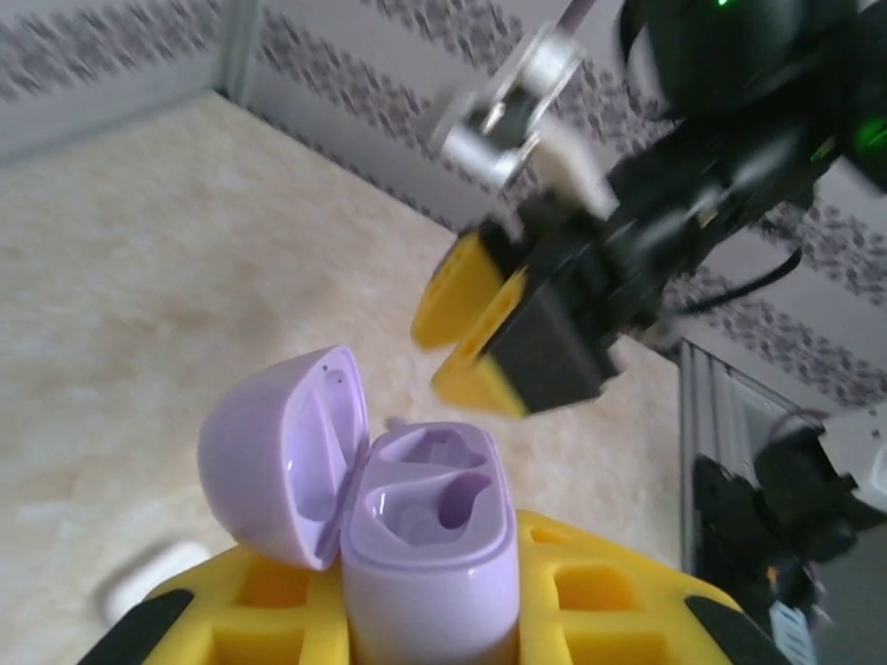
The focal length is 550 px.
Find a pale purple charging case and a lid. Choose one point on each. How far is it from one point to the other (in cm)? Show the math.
Pale purple charging case: at (413, 509), depth ≈ 7.3 cm
Lid: at (284, 439), depth ≈ 6.2 cm
Difference in the image plane ≈ 1.8 cm
Depth difference = 7.3 - 6.2 = 1.1 cm
Distance = sqrt(difference in the image plane^2 + depth difference^2) = sqrt(1.8^2 + 1.1^2) = 2.1 cm
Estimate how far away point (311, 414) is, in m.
0.073
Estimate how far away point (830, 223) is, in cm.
61.1
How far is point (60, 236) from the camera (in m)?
0.458
